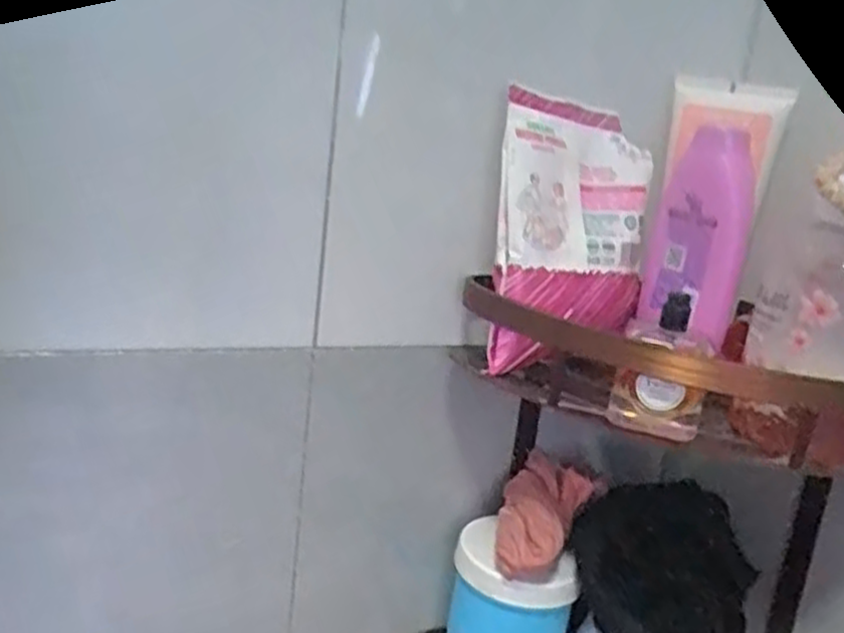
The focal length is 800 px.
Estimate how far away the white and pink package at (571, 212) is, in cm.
50.9
